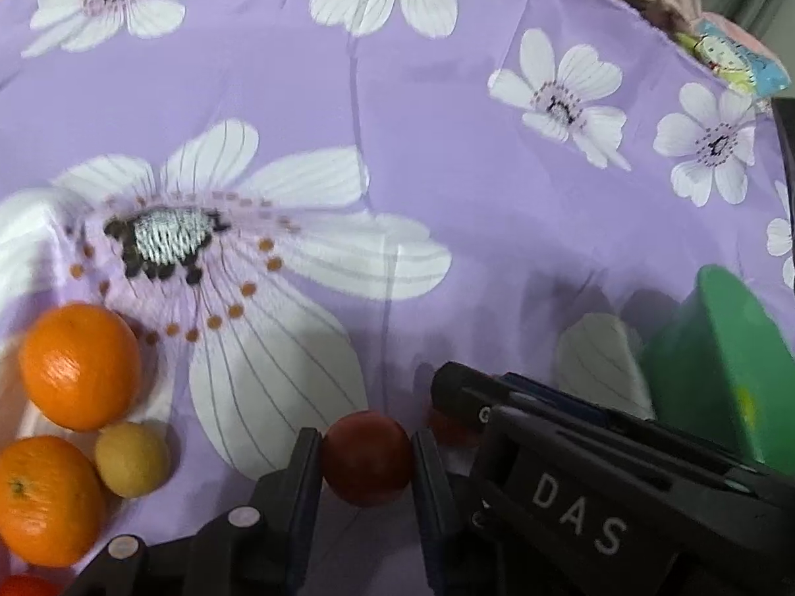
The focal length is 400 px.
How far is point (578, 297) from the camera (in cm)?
19.1
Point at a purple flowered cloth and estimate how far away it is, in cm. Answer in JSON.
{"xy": [436, 139], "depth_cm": 28.1}
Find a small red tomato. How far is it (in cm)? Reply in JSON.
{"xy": [366, 465], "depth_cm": 10.6}
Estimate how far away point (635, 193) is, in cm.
38.4
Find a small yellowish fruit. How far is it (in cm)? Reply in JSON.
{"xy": [133, 460], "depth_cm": 10.7}
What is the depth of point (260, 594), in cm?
6.2
